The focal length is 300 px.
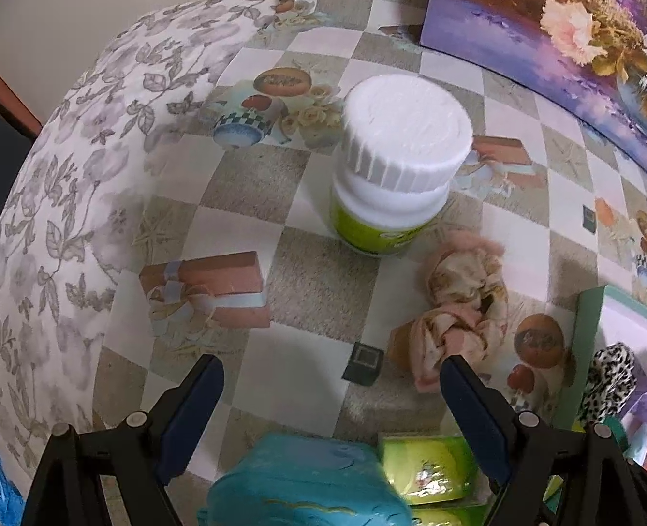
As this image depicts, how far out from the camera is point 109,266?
19.1 cm

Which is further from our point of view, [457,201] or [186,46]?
[186,46]

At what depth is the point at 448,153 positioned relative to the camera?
9.1cm

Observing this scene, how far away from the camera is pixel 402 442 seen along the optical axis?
13.8 centimetres

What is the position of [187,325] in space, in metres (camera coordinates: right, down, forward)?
(-0.090, 0.040, 0.178)

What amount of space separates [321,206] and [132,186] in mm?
163

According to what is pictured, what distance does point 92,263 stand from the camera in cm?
19.3

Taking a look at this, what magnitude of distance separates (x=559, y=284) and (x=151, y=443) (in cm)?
26.0

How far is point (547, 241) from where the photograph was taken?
185 mm

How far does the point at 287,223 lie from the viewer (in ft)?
0.635

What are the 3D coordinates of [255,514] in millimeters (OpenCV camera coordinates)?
(-25, 88, 75)

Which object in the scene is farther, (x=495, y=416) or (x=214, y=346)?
(x=214, y=346)

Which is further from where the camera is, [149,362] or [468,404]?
[149,362]

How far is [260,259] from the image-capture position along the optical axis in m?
0.188

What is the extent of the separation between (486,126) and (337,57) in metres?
0.152

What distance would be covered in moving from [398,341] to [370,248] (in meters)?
0.060

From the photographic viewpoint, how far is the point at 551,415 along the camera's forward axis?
0.498 feet

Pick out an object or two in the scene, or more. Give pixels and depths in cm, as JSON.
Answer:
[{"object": "pink scrunchie", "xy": [457, 313], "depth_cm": 15.0}, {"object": "bottle", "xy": [394, 172], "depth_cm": 9.5}]
